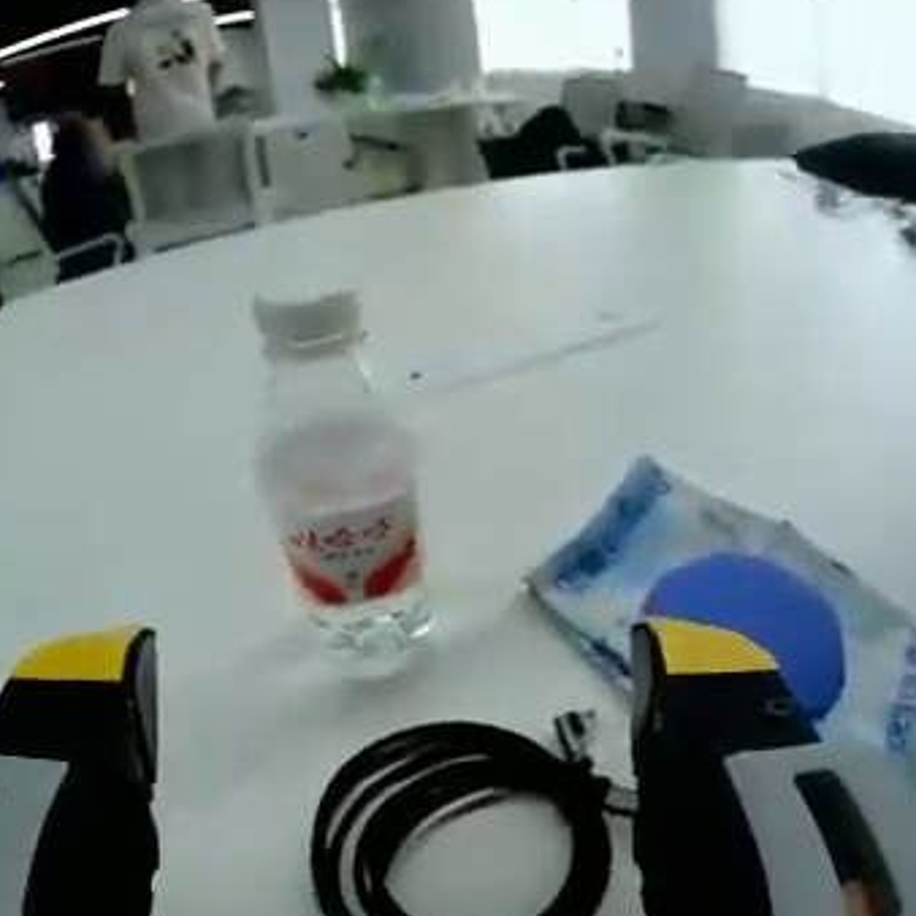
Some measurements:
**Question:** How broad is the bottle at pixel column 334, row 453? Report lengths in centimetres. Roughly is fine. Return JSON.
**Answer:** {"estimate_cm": 5}

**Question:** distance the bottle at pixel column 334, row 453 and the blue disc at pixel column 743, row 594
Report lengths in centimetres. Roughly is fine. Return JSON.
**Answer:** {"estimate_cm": 21}

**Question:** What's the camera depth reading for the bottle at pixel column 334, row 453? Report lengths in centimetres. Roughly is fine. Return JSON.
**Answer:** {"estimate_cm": 17}

